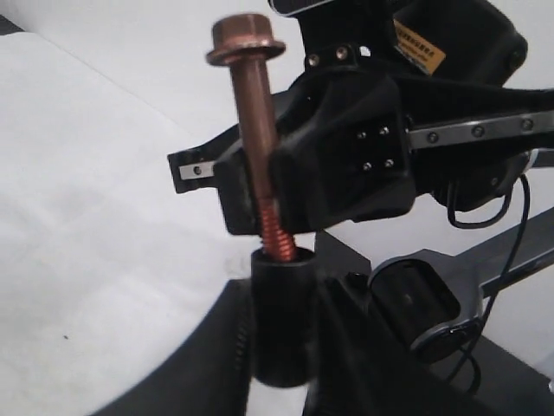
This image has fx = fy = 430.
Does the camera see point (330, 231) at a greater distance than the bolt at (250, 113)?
Yes.
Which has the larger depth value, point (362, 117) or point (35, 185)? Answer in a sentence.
I think point (35, 185).
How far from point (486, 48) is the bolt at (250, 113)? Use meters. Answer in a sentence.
My estimate is 0.136 m.
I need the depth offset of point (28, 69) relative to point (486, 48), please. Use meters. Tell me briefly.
by 0.425 m
